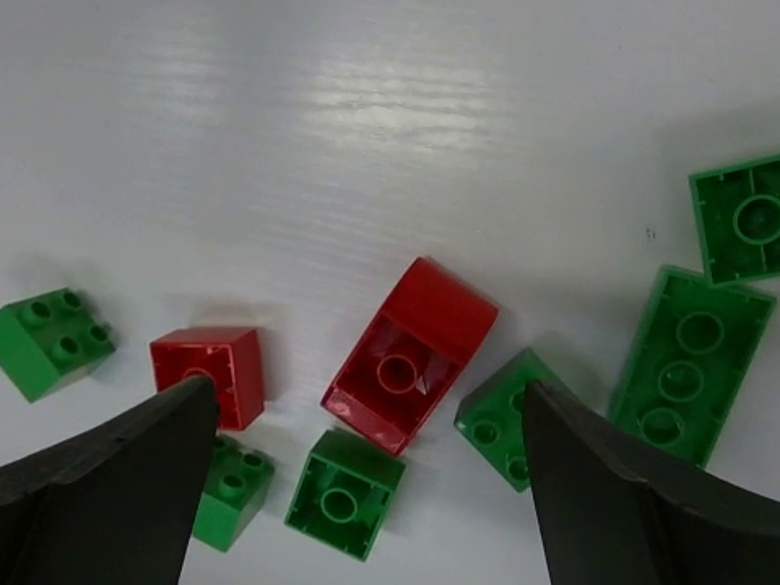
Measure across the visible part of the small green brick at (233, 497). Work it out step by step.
Actual span ≈ 3.5 cm
Opposite edges: (220, 550), (246, 451)
Span in the image = √((246 − 220)² + (550 − 451)²) = 102 px
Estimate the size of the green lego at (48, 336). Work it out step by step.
Actual span ≈ 3.5 cm
Opposite edges: (6, 371), (85, 307)
Span in the image = √((85 − 6)² + (371 − 307)²) = 102 px
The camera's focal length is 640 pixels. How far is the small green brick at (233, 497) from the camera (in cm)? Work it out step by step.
Depth = focal length × actual span / span in the image = 640 × 3.5 / 102 = 22.0 cm
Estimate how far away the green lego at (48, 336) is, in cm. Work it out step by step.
Depth = focal length × actual span / span in the image = 640 × 3.5 / 102 = 22.0 cm
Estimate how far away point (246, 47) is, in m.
0.207
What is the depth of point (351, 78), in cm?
20.2
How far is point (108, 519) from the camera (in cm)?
9.5
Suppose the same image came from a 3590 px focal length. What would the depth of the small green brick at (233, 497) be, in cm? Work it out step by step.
Depth = focal length × actual span / span in the image = 3590 × 3.5 / 102 = 123.2 cm
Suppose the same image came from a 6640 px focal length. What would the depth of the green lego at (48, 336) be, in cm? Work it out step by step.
Depth = focal length × actual span / span in the image = 6640 × 3.5 / 102 = 227.8 cm
